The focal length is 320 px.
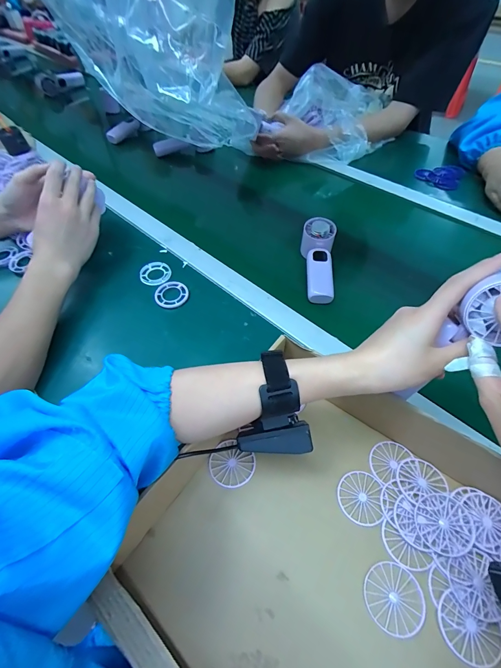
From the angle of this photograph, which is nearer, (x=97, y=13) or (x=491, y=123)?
(x=97, y=13)

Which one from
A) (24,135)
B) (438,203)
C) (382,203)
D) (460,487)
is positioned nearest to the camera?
(460,487)

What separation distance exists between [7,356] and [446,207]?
2.601 ft

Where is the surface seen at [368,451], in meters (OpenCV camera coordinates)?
(0.133, 0.133, 0.362)

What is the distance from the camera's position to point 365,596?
0.28 metres

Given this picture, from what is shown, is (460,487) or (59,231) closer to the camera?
(460,487)

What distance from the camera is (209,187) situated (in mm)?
1018

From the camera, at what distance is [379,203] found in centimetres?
112.3

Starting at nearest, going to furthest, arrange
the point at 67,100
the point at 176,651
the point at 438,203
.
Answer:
the point at 176,651 → the point at 438,203 → the point at 67,100

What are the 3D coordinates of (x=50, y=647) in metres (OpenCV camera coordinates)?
(-0.112, 0.176, 0.179)

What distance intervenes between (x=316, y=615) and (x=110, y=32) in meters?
0.61

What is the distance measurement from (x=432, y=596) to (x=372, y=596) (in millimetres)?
54

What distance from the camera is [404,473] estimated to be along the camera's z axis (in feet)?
1.12

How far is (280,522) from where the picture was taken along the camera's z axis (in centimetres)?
31.9

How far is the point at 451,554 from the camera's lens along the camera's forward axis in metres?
0.29

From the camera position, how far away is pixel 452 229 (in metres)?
1.05

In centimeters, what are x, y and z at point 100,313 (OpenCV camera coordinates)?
(-24.8, -3.5, 53.0)

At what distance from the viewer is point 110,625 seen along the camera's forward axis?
234 millimetres

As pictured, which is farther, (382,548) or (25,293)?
(25,293)

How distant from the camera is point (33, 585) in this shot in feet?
0.54

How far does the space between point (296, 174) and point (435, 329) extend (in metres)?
0.84

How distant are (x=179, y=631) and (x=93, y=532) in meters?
0.16

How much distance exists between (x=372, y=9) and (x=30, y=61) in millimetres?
1750
